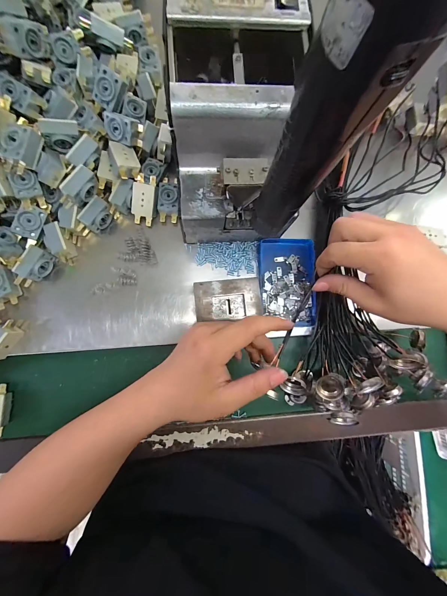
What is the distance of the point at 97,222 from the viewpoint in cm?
29.4

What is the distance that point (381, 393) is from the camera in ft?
0.953

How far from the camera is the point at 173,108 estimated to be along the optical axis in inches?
7.34

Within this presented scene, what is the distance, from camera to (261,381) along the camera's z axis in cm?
20.8

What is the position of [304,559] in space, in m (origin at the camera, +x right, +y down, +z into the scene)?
(0.070, 0.225, 0.209)

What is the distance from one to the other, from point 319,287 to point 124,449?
9.87 inches

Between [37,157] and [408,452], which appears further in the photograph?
[408,452]

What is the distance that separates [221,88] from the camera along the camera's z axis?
191 millimetres

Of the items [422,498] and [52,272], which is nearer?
[52,272]

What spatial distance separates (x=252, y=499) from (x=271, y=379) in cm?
15.4

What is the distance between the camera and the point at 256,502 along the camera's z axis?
0.257 metres

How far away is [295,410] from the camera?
0.326 m

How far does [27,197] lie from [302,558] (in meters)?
0.448

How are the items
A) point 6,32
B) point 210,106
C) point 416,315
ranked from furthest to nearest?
point 6,32 → point 416,315 → point 210,106

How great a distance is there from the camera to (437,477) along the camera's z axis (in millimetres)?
1177

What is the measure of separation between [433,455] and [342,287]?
152.6 cm

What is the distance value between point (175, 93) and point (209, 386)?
0.760ft

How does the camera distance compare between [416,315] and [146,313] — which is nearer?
[416,315]

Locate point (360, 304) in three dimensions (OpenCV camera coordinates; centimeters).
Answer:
(13.1, 0.6, 23.3)

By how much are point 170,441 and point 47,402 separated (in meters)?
0.166

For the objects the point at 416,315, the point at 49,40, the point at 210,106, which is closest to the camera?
the point at 210,106

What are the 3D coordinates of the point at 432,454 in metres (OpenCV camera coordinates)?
(1.024, 0.766, 1.192)

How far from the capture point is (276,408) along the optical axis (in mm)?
327
